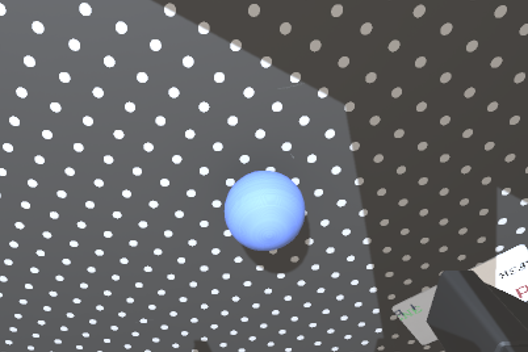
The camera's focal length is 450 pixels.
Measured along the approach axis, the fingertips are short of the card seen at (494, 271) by 147 millimetres.
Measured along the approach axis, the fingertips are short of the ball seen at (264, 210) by 98 millimetres.
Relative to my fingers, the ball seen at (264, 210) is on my right.
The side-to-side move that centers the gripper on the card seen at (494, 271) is 180 millimetres right.
